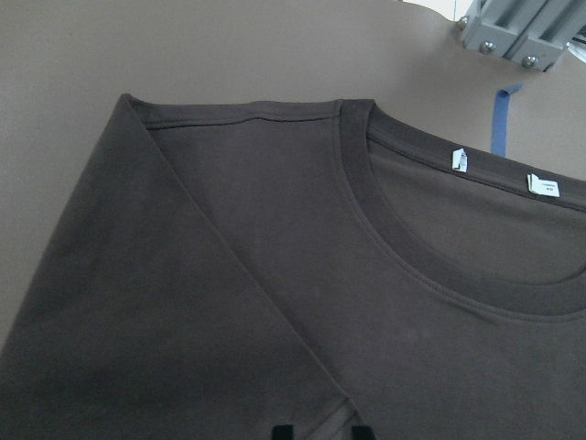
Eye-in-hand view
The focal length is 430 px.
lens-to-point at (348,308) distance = 8 in.
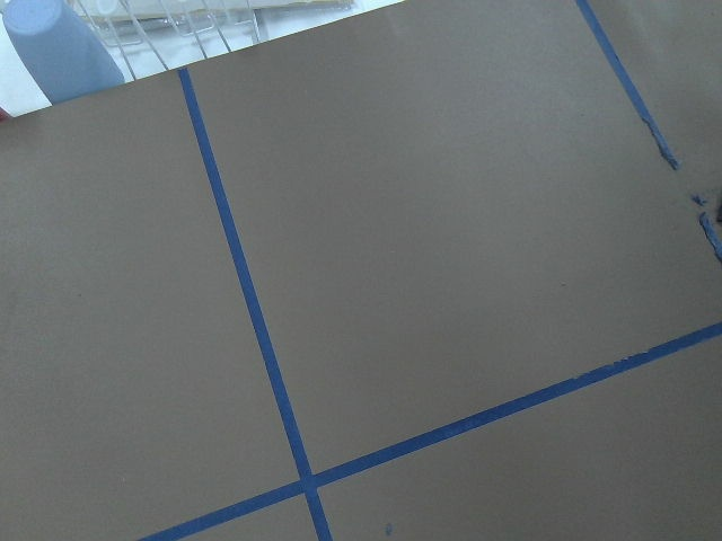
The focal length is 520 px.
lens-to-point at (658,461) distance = 17 in.
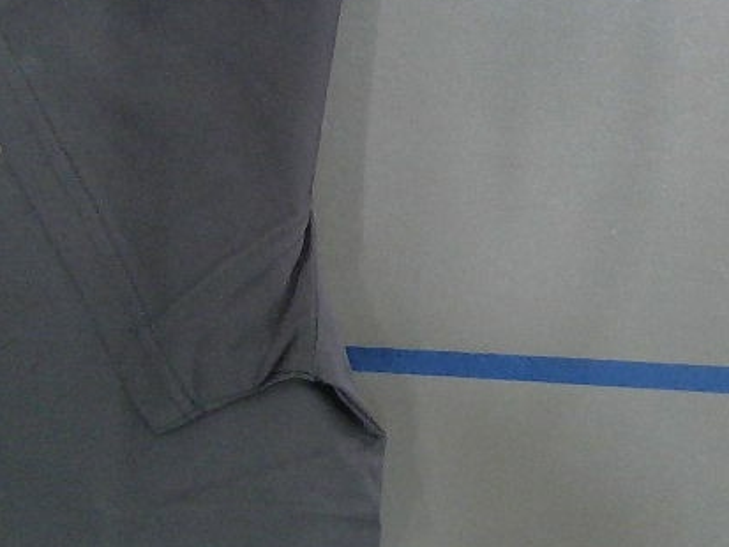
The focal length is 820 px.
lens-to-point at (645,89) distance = 11 in.
